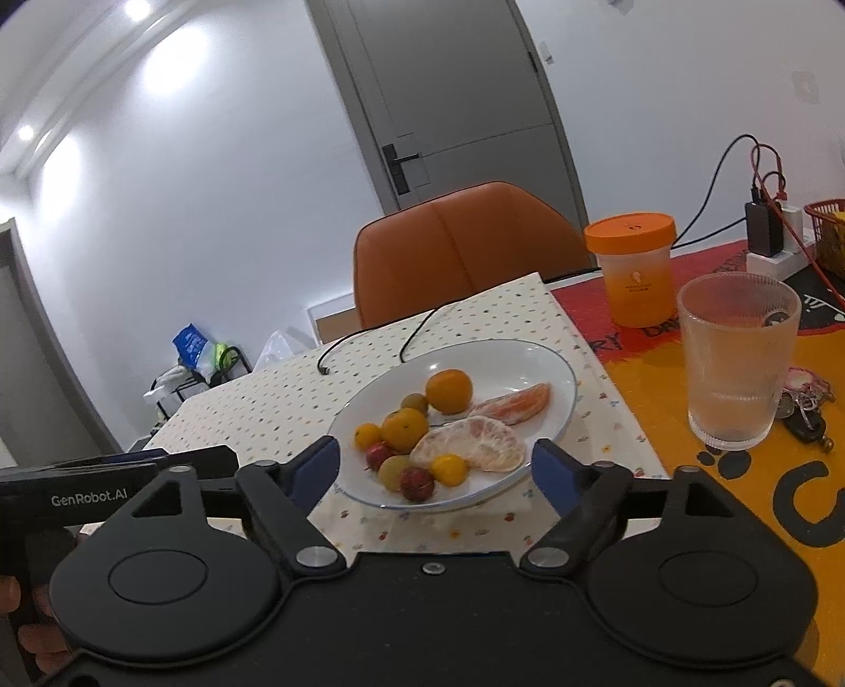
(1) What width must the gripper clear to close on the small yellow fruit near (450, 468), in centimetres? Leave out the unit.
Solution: 2.5
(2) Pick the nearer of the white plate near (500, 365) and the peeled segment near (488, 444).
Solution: peeled segment
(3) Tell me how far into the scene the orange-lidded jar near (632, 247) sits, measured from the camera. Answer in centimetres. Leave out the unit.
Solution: 33.8
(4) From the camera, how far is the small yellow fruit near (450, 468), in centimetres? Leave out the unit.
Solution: 26.4
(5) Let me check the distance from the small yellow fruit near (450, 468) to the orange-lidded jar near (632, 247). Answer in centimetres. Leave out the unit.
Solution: 26.6
